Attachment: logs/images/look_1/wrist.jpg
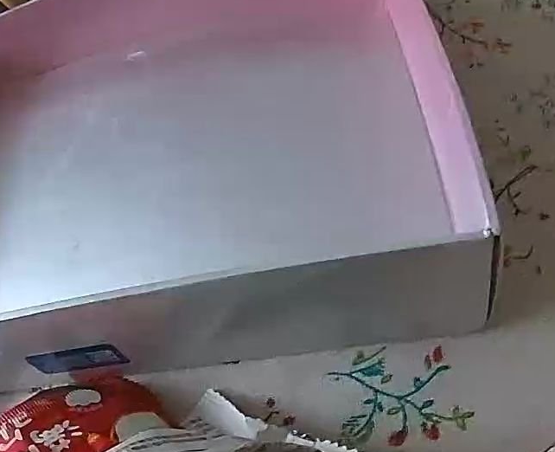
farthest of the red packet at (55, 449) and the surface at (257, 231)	The surface at (257, 231).
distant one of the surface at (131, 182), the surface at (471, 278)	The surface at (131, 182).
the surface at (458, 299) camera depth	16.9cm.
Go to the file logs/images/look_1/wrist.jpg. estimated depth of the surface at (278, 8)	30.3cm.
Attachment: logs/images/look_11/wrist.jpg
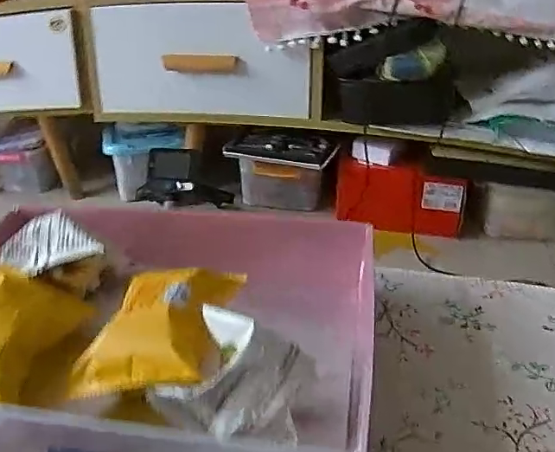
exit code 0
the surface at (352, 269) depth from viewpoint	41.9cm.
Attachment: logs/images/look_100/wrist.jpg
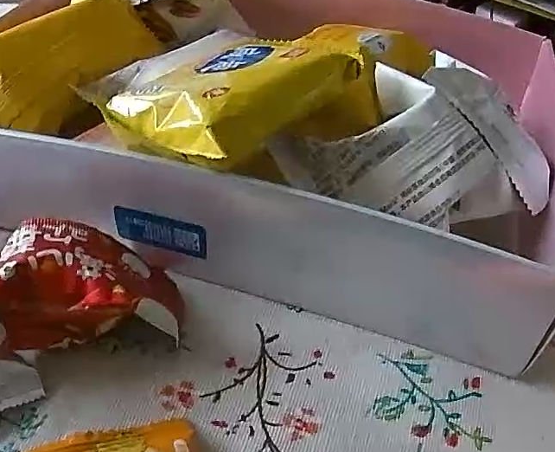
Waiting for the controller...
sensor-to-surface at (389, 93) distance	22.8cm.
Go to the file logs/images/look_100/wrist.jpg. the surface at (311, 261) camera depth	19.0cm.
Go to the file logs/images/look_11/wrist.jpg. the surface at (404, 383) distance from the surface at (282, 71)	75.8cm.
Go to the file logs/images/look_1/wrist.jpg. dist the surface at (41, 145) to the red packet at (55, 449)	17.3cm.
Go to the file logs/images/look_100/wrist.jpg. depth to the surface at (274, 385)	18.2cm.
